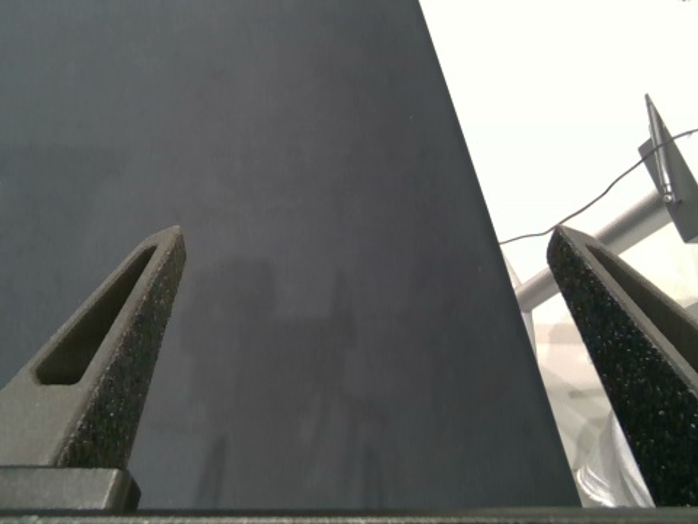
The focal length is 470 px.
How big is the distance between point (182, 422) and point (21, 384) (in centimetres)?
27.1

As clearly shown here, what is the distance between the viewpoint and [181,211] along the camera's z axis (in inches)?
15.47

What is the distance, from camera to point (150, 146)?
415 millimetres

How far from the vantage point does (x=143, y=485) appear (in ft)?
0.980

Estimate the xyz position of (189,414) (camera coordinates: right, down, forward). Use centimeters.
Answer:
(-11.2, 10.7, 32.5)

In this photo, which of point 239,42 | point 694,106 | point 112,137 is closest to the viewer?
point 112,137

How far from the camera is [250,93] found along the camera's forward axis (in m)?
0.468

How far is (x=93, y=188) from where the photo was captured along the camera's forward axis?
38.4 centimetres

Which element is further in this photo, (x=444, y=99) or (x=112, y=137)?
(x=444, y=99)

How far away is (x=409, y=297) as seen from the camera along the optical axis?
40.4cm

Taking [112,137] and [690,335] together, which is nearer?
[690,335]

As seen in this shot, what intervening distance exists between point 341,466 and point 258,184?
9.63 inches

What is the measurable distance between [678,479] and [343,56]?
516 millimetres

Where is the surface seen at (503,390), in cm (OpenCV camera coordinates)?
(12.4, 10.3, 38.5)

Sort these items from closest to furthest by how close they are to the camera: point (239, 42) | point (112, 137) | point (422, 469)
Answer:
1. point (422, 469)
2. point (112, 137)
3. point (239, 42)

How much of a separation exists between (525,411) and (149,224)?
339 mm

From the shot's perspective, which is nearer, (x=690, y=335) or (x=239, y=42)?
(x=690, y=335)

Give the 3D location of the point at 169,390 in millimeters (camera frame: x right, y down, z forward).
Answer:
(-128, 92, 328)

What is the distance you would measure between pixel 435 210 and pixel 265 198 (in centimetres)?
16.0

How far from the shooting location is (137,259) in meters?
0.103

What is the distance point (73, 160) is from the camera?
391 mm

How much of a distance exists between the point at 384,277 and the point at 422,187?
108mm

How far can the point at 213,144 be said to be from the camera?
1.411ft
